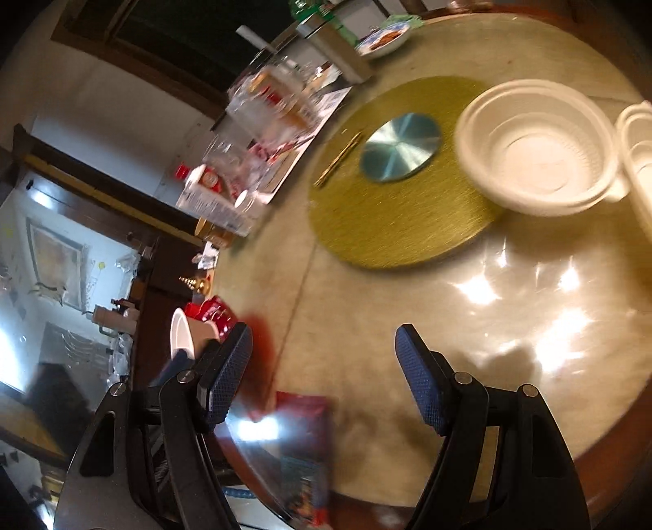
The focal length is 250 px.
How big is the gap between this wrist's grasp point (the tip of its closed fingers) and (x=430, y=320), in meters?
0.133

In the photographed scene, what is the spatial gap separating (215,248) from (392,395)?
0.585m

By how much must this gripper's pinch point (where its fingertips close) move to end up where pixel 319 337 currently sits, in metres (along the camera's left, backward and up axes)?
(0.005, -0.174, -0.051)

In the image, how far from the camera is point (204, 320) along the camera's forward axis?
14.90 inches

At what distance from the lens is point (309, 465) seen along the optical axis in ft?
0.684

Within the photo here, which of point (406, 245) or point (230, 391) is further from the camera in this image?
point (406, 245)

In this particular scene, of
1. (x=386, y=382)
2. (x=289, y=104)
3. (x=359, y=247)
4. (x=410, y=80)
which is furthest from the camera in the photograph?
(x=289, y=104)

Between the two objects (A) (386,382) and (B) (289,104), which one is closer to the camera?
(A) (386,382)

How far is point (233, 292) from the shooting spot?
502mm

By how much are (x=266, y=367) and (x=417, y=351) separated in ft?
1.014

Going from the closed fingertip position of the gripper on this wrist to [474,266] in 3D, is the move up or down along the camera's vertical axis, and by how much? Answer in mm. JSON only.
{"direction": "up", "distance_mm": 37}

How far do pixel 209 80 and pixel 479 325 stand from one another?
1839 millimetres

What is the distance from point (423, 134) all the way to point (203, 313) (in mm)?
430

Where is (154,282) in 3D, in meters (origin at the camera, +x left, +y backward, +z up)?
(0.964, -1.206, -0.092)

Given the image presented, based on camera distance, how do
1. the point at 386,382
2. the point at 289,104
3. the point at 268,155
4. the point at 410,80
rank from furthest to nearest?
the point at 268,155, the point at 289,104, the point at 410,80, the point at 386,382

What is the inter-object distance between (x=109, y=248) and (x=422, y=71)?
70.24 inches

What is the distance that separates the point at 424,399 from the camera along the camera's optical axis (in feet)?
0.256

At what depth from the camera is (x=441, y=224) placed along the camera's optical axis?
0.219 metres

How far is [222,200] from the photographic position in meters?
0.435

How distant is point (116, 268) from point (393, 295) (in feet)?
5.208

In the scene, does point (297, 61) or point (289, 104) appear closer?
point (289, 104)

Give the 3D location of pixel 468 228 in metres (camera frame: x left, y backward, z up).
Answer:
(-0.132, -0.198, 0.034)

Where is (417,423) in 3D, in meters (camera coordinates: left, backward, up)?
(-0.086, -0.184, -0.142)

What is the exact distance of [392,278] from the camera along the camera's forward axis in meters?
0.262

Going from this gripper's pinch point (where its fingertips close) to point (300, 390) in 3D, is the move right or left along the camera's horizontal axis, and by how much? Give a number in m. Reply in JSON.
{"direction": "left", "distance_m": 0.030}

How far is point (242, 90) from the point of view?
411 millimetres

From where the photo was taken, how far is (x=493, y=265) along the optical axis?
18.9 cm
